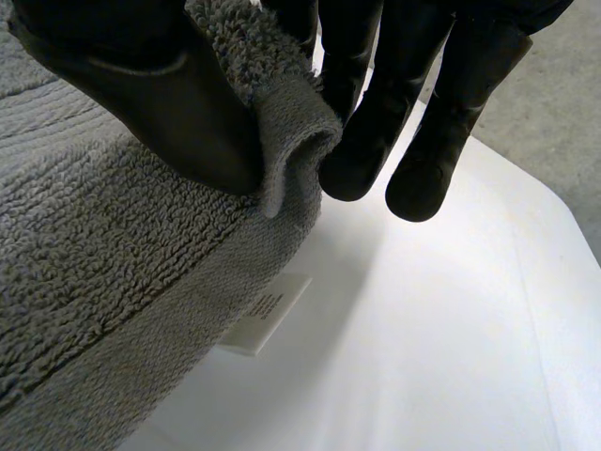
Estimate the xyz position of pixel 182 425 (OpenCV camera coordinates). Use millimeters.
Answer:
(-34, 60, 109)

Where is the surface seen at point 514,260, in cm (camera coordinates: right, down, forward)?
(17.3, 3.1, 29.4)

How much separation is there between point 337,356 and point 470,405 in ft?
0.228

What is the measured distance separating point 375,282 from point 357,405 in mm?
69

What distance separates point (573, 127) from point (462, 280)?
16.22 inches

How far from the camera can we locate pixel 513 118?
0.518 meters

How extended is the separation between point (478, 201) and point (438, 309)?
0.618 ft

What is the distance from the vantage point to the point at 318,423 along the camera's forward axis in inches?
5.04

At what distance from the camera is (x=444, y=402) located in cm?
16.0

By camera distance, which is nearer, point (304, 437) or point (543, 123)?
point (304, 437)

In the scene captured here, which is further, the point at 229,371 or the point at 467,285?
the point at 467,285

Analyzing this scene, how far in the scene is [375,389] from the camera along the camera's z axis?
0.148 meters

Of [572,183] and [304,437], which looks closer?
[304,437]

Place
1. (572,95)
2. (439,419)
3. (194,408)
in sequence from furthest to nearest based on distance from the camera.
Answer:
1. (572,95)
2. (439,419)
3. (194,408)

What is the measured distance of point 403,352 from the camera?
16.9cm

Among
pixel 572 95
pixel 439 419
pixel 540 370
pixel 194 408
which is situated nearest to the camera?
pixel 194 408

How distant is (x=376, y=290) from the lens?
7.45 inches

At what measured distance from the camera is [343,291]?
178 mm

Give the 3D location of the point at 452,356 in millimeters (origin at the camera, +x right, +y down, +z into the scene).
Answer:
(77, 66, 182)

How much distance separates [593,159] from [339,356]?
0.550 metres

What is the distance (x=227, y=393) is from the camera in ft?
0.397

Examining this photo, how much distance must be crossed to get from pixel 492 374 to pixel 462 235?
0.390ft

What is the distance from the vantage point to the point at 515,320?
233mm
